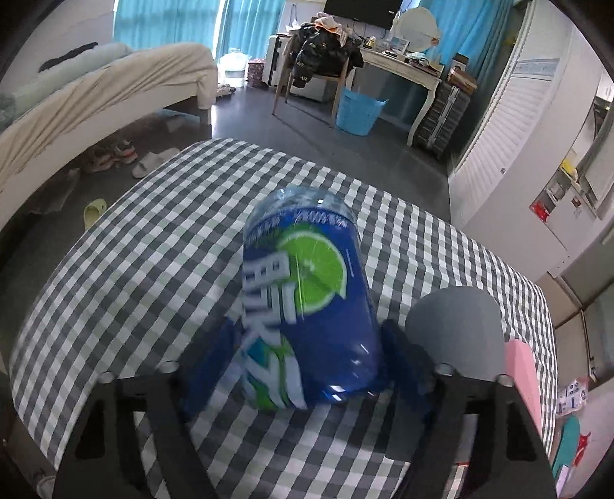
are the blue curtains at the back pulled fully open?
No, they're hanging across at least part of the window.

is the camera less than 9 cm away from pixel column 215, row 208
no

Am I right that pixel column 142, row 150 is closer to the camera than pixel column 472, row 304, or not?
no

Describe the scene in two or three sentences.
The gripper is over a round table with a black-and-white checked cloth, with a blue container showing a lime picture between its fingers. A grey rounded object and something pink sit off to the right. Behind the table is a bedroom with a bed, a chair with clothes on it, a desk and blue curtains.

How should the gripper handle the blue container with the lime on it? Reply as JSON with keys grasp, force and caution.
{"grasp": "close the fingers on opposite sides of the body", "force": "light to moderate, just enough to stop it slipping", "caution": "the side may dent if squeezed hard, and keep clear of the grey object beside it"}

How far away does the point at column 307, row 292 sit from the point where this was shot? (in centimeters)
9.3 cm

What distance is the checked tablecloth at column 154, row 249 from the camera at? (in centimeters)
15.4 cm

